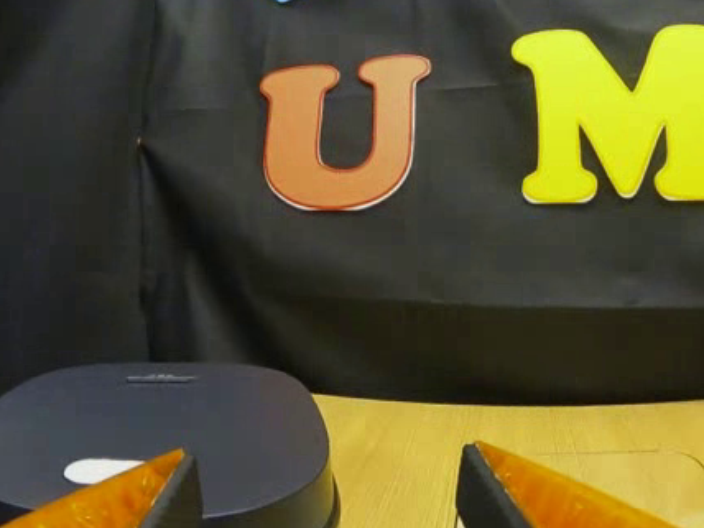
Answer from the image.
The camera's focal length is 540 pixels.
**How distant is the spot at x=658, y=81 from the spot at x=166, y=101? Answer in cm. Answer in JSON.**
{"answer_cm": 87.8}

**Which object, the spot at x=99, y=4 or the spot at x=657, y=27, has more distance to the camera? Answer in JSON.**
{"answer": "spot at x=99, y=4"}

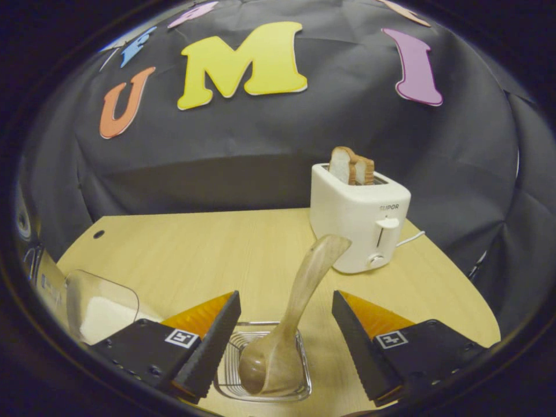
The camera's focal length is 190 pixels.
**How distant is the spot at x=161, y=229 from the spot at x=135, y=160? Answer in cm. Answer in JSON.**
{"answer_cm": 29.1}

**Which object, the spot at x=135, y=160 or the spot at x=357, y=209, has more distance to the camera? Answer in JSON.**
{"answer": "spot at x=135, y=160"}

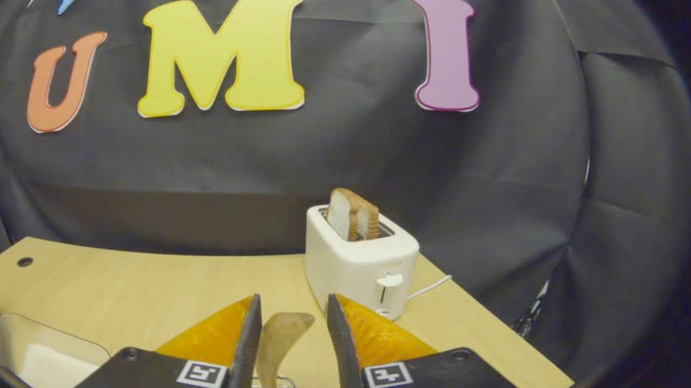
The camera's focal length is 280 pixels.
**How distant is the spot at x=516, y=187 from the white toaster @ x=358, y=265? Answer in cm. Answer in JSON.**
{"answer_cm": 50.2}

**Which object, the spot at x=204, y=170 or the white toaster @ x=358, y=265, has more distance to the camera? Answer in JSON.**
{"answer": "spot at x=204, y=170"}

